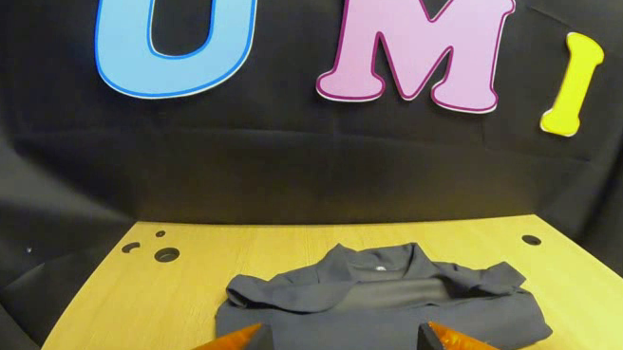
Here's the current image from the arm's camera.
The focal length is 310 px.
How long would a straight line from the surface at (462,202) to the surface at (561,305) be?
361 mm
Which of these two is further from the camera: the surface at (462,263), the surface at (155,2)?
the surface at (462,263)
How far from the camera would you say the surface at (561,305) is?
368 mm
What's the depth to the surface at (529,100)?
493 mm
